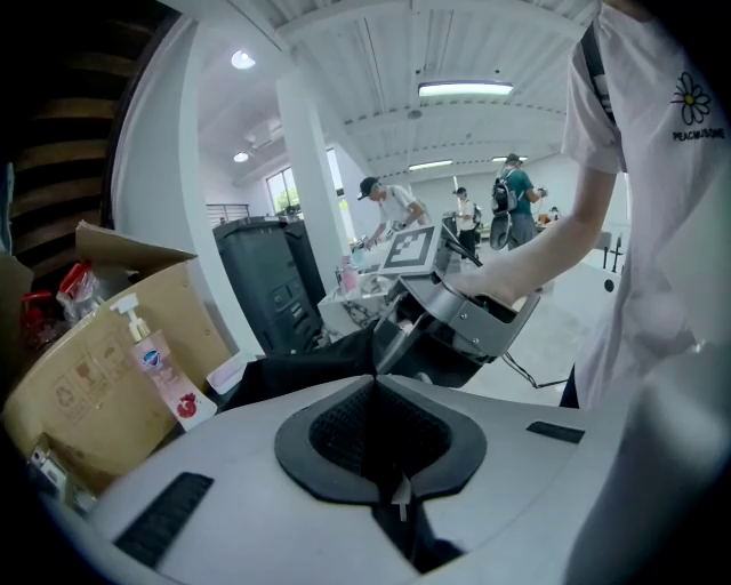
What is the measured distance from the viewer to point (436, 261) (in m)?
0.157

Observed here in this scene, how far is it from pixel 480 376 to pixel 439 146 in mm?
4848

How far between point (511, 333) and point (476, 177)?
20.827 ft

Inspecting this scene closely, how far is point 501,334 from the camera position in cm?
11.1

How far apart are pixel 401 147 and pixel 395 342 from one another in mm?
4579

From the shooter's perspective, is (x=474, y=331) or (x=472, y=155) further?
(x=472, y=155)

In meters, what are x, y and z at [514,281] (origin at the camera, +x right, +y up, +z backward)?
(0.143, 0.009, -0.144)

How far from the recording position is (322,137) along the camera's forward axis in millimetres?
1101

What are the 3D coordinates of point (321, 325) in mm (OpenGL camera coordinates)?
(-395, -272, -1331)

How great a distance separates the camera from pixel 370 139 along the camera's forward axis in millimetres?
2697

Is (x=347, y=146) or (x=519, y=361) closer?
(x=519, y=361)

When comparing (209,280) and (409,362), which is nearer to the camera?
(409,362)

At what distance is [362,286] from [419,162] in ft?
14.661

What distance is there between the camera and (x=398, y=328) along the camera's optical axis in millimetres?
155

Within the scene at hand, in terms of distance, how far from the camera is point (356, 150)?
2.852 m

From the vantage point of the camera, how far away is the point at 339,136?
2.102 meters

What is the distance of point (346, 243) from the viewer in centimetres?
132.5

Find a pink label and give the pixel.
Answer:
(154, 360)
